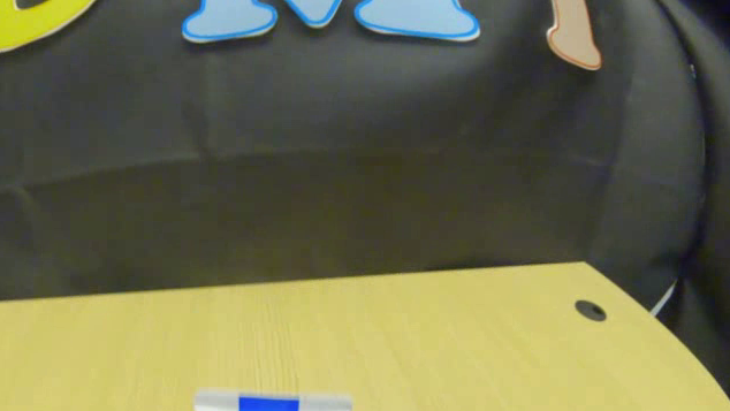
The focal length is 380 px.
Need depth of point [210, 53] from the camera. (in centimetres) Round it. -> 46
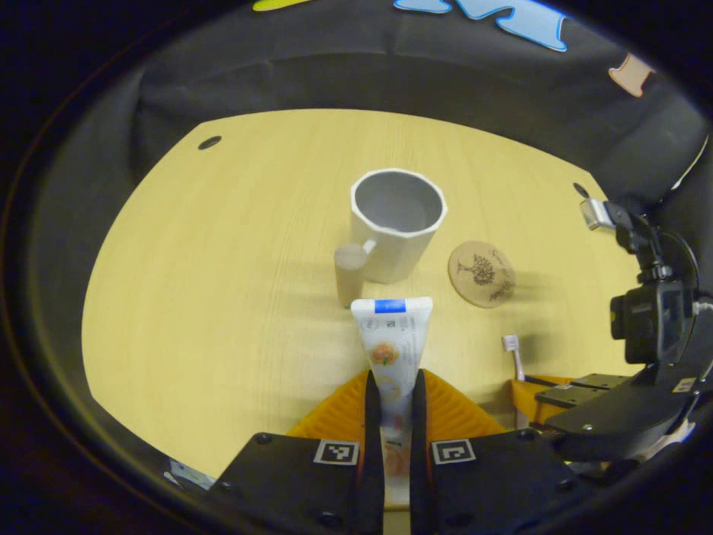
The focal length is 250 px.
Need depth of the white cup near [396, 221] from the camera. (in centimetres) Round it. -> 29
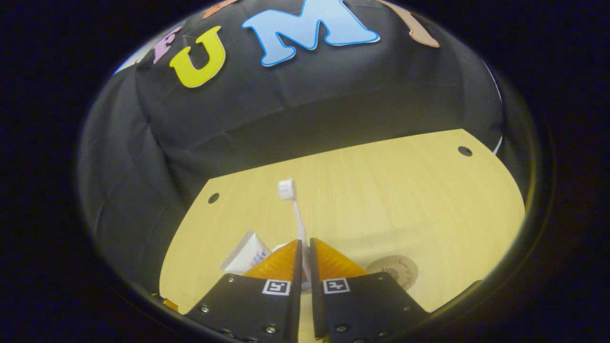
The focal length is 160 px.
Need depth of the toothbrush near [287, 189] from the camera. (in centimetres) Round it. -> 15
